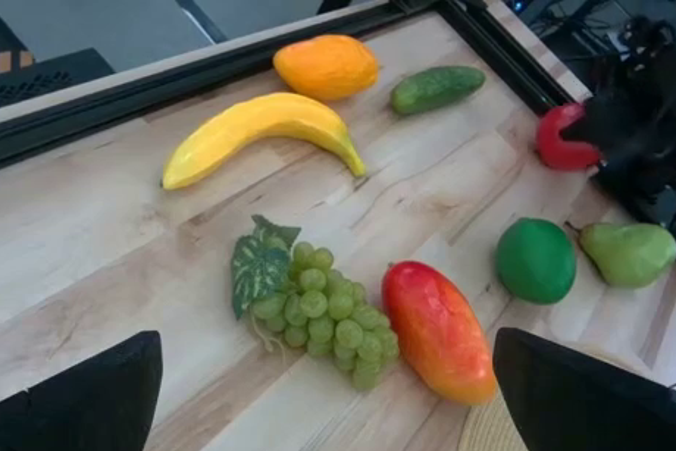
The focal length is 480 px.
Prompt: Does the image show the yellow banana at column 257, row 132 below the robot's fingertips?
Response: No.

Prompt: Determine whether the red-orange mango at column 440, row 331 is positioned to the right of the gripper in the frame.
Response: Yes

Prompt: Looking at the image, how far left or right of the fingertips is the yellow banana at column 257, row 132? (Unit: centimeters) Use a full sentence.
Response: To line the gripper up with the yellow banana at column 257, row 132, it needs to move 3.4 cm to the left.

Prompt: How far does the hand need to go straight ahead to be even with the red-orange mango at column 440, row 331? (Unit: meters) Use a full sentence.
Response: Counting only the direction the gripper points, the red-orange mango at column 440, row 331 is ahead of the jaw tips by 0.211 m.

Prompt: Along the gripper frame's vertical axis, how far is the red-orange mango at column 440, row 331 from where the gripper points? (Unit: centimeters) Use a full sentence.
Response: In the gripper's frame, the vertical correction needed to align with the red-orange mango at column 440, row 331 is 10.3 cm down.

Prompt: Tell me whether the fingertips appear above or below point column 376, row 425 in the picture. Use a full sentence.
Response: The fingertips appear above point column 376, row 425 in the picture.

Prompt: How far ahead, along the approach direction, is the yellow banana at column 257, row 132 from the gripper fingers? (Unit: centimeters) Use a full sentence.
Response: To be level with the yellow banana at column 257, row 132, the gripper must still advance 31.3 cm.

